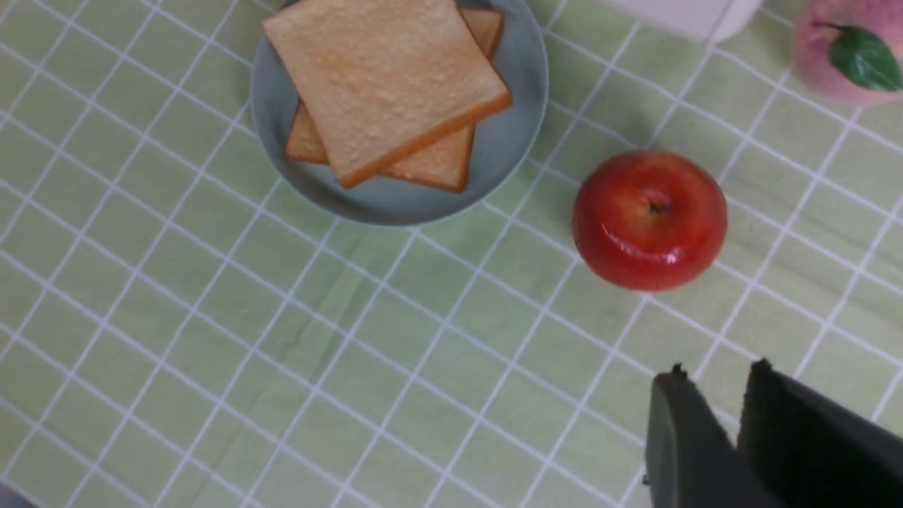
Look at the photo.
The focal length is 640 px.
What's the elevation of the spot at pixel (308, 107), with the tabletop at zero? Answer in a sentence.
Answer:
Measured up from the tabletop, the spot at pixel (308, 107) is at 33mm.
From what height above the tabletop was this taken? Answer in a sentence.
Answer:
The camera is 398mm above the tabletop.
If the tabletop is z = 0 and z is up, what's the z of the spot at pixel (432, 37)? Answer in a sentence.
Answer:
Relative to the tabletop, the height of the spot at pixel (432, 37) is 36mm.
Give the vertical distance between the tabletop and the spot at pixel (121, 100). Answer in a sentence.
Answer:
The spot at pixel (121, 100) is 0mm above the tabletop.
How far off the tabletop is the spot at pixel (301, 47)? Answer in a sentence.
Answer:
Measured up from the tabletop, the spot at pixel (301, 47) is at 33mm.
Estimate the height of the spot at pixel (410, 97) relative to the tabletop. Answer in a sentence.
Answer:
The spot at pixel (410, 97) is 35mm above the tabletop.
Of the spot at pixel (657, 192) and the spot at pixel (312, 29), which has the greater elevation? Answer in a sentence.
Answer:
The one that's higher is the spot at pixel (657, 192).
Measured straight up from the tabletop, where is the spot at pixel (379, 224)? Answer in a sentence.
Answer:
Measured up from the tabletop, the spot at pixel (379, 224) is at 17mm.
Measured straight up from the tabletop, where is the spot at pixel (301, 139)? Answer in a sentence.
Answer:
Measured up from the tabletop, the spot at pixel (301, 139) is at 17mm.
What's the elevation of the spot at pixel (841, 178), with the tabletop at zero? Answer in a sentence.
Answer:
Measured up from the tabletop, the spot at pixel (841, 178) is at 0mm.
